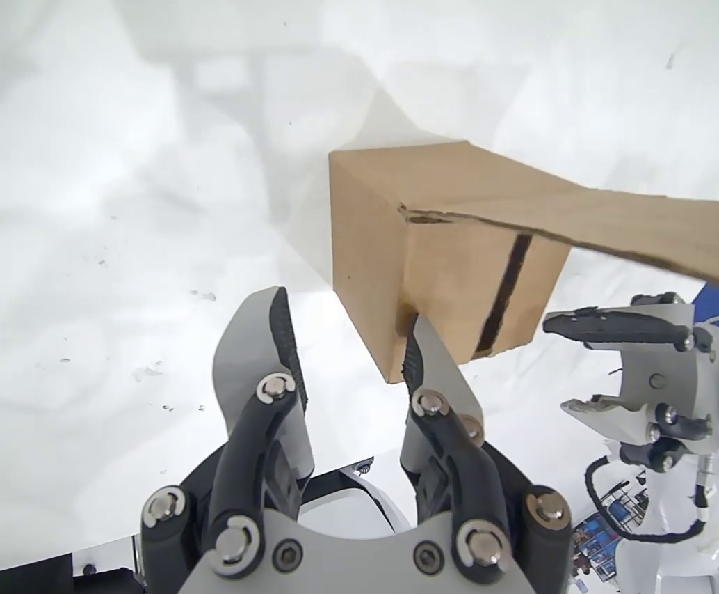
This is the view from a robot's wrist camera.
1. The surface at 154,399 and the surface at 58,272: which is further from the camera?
the surface at 154,399
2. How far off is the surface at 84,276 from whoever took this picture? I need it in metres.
about 0.150 m
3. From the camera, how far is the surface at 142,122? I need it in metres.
about 0.129 m
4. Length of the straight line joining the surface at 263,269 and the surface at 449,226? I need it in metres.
about 0.110 m
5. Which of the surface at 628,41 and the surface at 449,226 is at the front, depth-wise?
the surface at 449,226
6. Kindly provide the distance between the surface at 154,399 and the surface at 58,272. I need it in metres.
about 0.096 m
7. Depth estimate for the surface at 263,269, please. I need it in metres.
about 0.182 m
